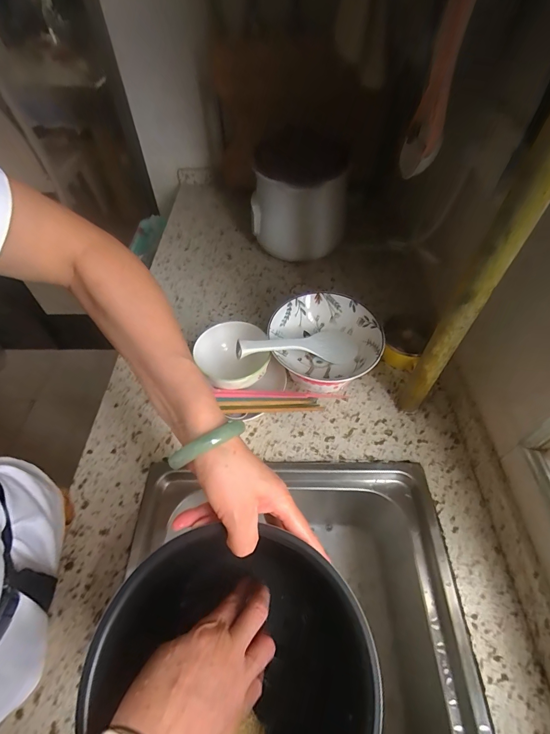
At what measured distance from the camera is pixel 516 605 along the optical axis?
1.352 ft

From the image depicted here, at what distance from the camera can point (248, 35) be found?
2.710 feet

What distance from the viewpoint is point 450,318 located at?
0.398 meters

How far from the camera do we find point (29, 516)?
14.59 inches

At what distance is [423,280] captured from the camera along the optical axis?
0.678 metres

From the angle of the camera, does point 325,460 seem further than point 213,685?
Yes

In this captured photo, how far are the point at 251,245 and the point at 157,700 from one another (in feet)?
2.687

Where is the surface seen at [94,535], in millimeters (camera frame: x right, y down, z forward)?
(-239, 224, 467)

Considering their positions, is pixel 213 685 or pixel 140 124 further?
pixel 140 124

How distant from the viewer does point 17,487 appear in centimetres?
38.3

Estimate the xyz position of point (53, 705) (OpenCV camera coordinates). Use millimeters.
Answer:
(-229, 349, 362)

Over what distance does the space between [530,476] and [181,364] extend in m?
0.431

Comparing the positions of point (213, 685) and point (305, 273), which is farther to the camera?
point (305, 273)

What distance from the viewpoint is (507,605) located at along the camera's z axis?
1.351 feet

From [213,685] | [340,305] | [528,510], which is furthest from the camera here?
[340,305]

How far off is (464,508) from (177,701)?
407 mm

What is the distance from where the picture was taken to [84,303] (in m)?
0.327

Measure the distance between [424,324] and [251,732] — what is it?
58.4 cm

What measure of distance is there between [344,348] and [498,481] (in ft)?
0.916

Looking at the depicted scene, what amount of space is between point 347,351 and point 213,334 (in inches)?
9.03

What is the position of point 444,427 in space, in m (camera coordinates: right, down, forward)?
(0.268, 0.095, 0.555)

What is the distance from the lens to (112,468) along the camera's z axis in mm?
516

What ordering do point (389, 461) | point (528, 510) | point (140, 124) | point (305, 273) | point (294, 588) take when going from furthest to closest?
point (140, 124) → point (305, 273) → point (389, 461) → point (528, 510) → point (294, 588)
